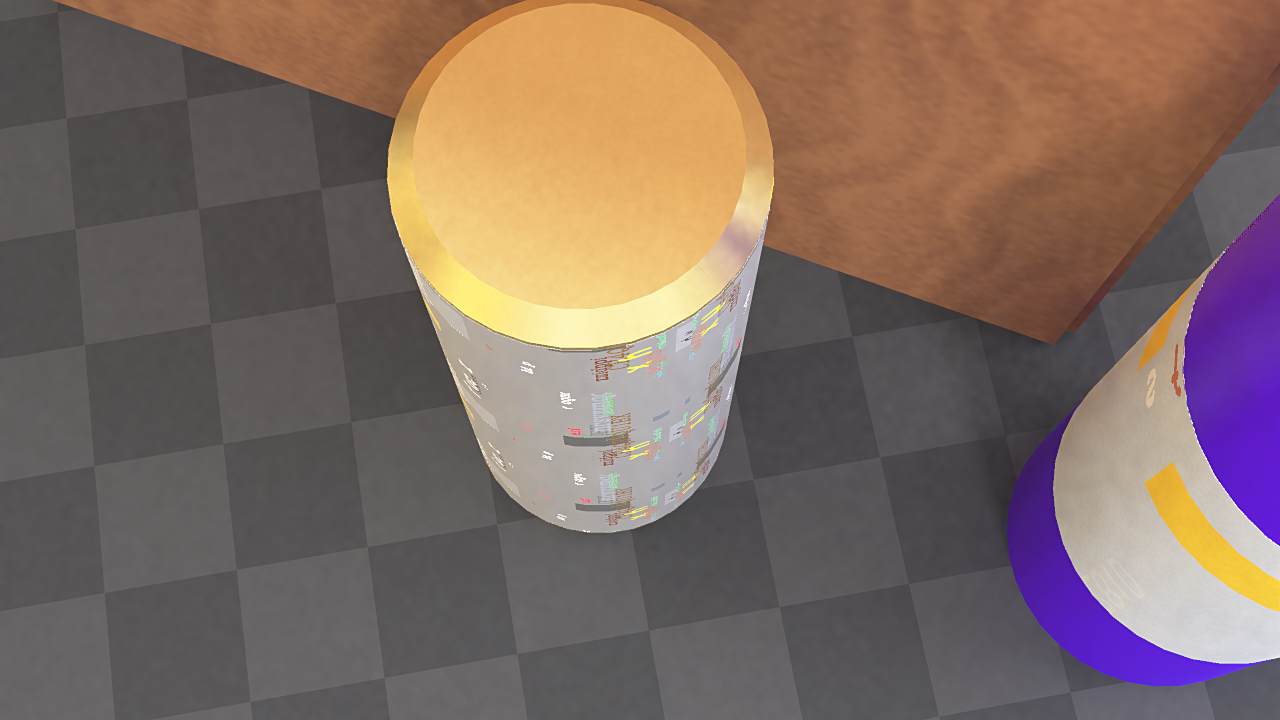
The surface at (542,42) is how far from the can at (586,247)? I need it in metres. Roughly is fine. Leave out the unit.
Answer: 0.03
How much distance separates the camera from the surface at (542,42)? I need it in metres. Roughly is fine. Leave out the unit.
Answer: 0.22
So how far away from us is the can at (586,247) in this picture? I need it in metres. Roughly is fine. Leave out the unit.
Answer: 0.21
